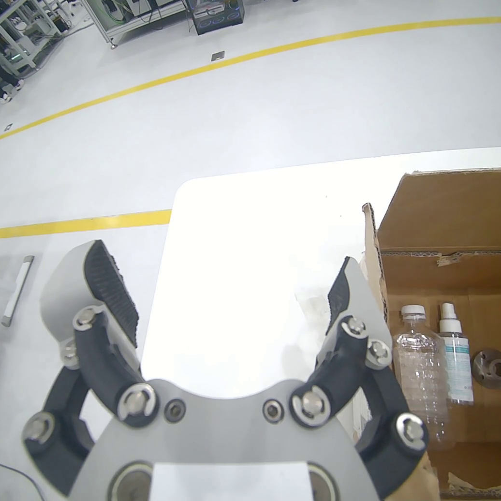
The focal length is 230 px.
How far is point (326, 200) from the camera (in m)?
0.48
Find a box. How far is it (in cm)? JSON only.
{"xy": [462, 239], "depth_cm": 22.5}
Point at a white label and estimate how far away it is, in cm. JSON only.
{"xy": [458, 349], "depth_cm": 30.0}
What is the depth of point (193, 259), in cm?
51.3
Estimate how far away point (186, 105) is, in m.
1.76
